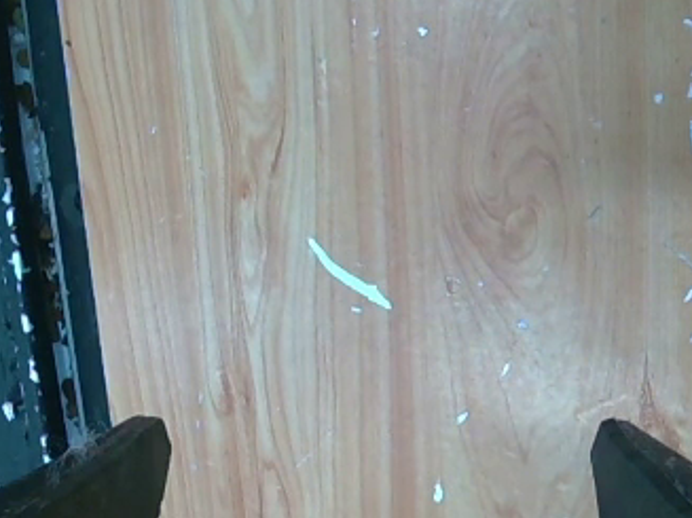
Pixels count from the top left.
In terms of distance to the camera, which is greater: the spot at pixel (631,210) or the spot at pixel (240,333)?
It would be the spot at pixel (240,333).
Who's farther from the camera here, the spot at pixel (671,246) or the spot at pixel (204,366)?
the spot at pixel (204,366)
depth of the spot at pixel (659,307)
20.4 cm from the camera.
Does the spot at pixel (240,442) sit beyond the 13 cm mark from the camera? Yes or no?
yes
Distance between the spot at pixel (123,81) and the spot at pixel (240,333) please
Close to 9.3 cm.
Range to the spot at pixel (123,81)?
Somewhere near 28.8 cm.
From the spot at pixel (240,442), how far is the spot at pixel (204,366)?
Around 2.9 cm.
